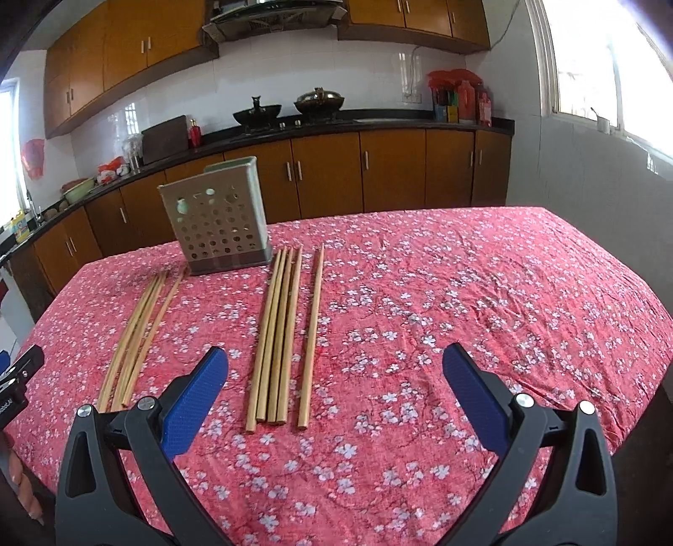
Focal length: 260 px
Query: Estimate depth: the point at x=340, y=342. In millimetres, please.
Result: Around 235 mm
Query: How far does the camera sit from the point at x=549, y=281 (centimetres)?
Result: Around 26.9 cm
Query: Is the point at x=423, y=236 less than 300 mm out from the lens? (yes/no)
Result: No
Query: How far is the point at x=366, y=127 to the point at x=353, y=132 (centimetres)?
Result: Around 8.4 cm
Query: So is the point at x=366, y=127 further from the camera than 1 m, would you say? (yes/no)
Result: Yes
